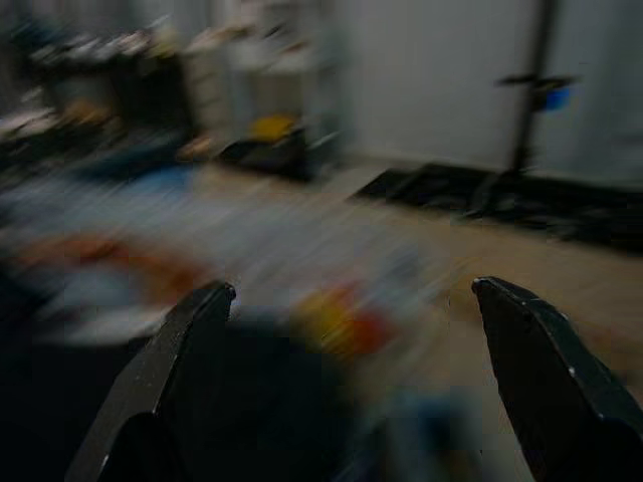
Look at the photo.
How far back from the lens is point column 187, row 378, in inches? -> Approximately 2.9 in.
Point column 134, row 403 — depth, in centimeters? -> I'd estimate 6.7 cm.
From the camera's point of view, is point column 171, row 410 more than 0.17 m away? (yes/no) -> No.
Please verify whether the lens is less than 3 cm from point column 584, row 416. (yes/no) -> No.
